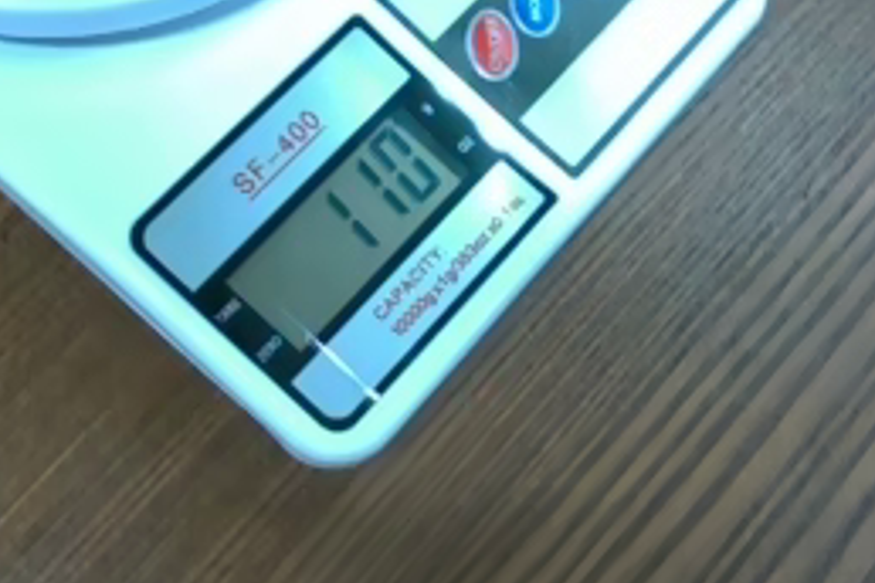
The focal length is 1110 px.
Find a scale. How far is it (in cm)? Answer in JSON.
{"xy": [313, 86], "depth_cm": 21.8}
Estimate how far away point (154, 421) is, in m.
0.22
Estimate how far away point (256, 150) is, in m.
0.21
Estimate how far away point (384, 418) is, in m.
0.21
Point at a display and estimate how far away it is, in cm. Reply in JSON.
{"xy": [381, 194], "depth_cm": 21.5}
